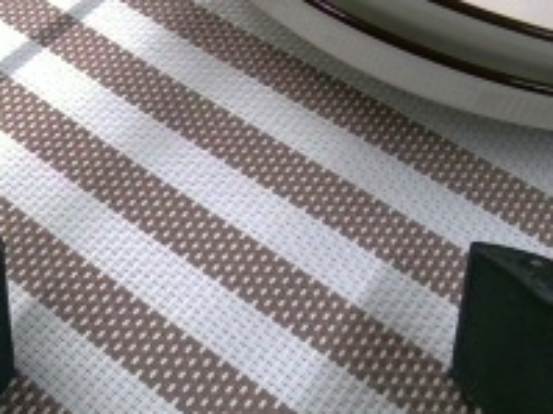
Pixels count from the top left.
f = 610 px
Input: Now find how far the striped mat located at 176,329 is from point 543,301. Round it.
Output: Approx. 6 cm.
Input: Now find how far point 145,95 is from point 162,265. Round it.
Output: Approx. 4 cm.
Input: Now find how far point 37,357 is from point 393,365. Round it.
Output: Approx. 6 cm.
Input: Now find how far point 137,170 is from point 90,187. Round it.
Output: Approx. 1 cm.
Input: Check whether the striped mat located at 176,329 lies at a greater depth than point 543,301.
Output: Yes.
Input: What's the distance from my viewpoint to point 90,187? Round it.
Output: Approx. 11 cm.
